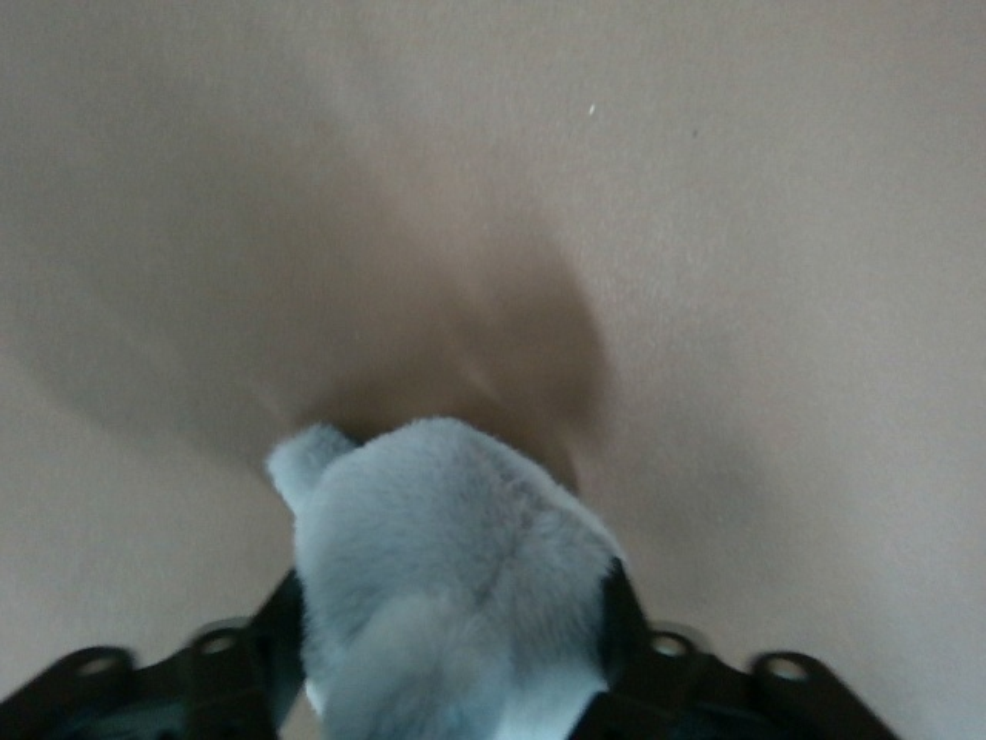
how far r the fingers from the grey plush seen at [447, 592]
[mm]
roughly 47 mm
